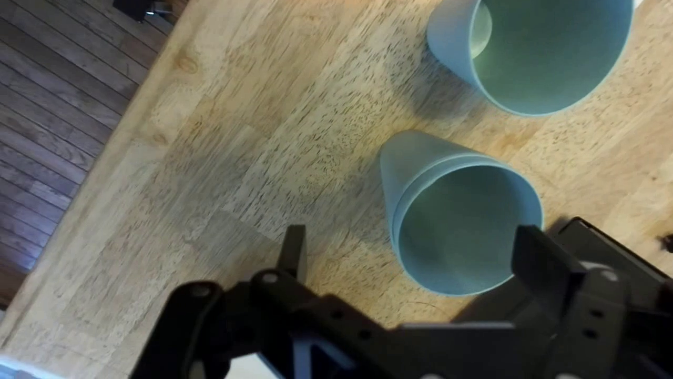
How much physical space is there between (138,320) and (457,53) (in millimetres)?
392

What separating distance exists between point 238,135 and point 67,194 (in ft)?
4.147

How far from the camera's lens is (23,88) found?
1143 millimetres

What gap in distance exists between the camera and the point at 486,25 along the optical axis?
316mm

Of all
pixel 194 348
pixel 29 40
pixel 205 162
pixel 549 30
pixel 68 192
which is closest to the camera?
pixel 194 348

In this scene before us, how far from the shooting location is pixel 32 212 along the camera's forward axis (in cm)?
130.4

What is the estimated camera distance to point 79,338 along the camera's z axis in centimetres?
40.2

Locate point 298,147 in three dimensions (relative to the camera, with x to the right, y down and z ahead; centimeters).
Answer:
(-3.6, -4.0, 34.4)

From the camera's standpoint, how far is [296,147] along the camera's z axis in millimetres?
343

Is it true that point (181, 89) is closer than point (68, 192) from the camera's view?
Yes

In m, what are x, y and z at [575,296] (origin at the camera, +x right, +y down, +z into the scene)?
(0.061, 0.027, 0.099)

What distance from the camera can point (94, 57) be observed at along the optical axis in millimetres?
1127

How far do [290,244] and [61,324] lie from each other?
38.6 centimetres

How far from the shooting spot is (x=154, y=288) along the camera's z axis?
0.387 metres

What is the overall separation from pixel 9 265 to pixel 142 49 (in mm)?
938

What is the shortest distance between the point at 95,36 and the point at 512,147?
3.953ft

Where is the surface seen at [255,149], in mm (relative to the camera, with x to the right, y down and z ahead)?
(-74, -38, 340)

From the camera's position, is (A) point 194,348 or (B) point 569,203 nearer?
(A) point 194,348

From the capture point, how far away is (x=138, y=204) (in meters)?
0.351

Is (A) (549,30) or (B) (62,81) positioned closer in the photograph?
(A) (549,30)

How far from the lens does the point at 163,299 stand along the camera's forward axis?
0.394 m

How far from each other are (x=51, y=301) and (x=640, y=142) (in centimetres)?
59.6

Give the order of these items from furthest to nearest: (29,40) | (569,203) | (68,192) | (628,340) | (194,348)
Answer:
(68,192) → (29,40) → (569,203) → (628,340) → (194,348)
